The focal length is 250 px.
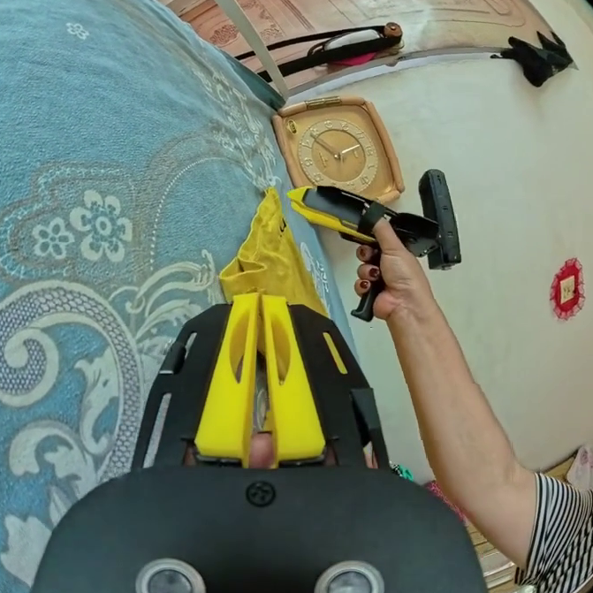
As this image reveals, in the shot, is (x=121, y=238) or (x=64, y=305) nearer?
(x=64, y=305)

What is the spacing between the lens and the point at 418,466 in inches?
48.14

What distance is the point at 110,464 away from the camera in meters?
0.081

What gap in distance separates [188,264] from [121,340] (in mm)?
89

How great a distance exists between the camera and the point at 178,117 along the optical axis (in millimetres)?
213

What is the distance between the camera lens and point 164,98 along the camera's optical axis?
192mm

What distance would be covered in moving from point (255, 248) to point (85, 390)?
253mm

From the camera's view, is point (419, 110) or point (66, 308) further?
point (419, 110)

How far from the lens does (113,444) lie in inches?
3.44

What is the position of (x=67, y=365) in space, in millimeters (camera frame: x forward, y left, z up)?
(78, 102, -31)

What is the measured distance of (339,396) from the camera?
0.077 m

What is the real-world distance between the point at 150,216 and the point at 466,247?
111.5 cm

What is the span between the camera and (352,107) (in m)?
0.750

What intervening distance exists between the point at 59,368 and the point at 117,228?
8.9 cm

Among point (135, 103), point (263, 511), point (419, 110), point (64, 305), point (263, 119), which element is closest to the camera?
point (263, 511)

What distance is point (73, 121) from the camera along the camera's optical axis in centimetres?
9.0

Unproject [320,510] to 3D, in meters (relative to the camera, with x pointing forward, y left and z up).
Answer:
(0.043, -0.007, -0.047)

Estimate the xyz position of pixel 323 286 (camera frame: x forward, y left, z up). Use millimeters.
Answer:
(736, -79, 29)

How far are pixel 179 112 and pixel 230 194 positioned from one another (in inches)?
4.74

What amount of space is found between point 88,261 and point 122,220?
4.0 cm

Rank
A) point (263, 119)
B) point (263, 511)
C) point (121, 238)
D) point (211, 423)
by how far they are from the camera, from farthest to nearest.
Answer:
point (263, 119) > point (121, 238) > point (211, 423) > point (263, 511)

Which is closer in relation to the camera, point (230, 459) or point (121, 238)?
point (230, 459)

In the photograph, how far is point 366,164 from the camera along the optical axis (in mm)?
829
